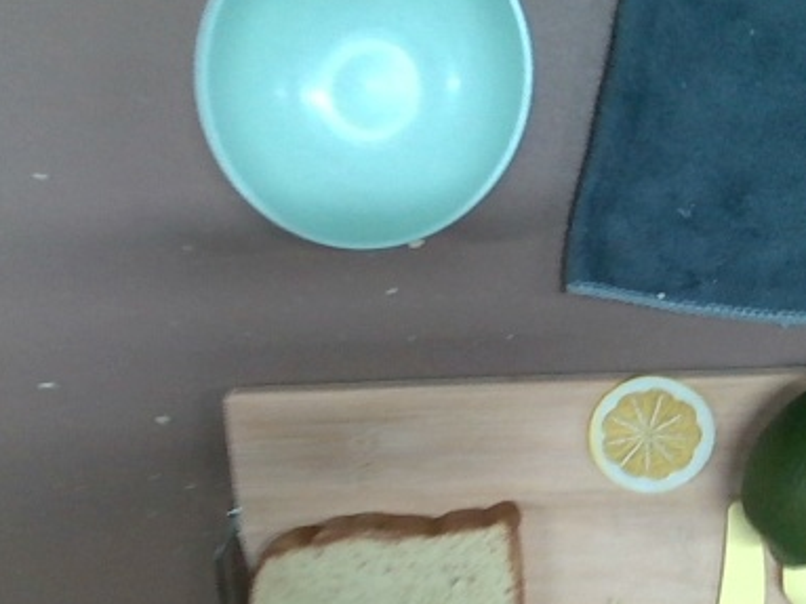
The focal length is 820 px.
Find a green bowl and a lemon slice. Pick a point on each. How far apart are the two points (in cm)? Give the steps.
Green bowl: pixel (363, 64), depth ~ 36.1 cm
Lemon slice: pixel (653, 432), depth ~ 39.0 cm
Gap in the image plane ~ 21.6 cm
Depth gap = 39.0 - 36.1 = 2.9 cm
Distance = sqrt(gap in the image plane**2 + depth gap**2) = sqrt(21.6**2 + 2.9**2) = 21.8 cm
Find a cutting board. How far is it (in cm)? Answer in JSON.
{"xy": [621, 562], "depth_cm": 41.2}
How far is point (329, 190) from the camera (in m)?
0.366
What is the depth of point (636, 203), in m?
0.370
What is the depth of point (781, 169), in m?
0.361
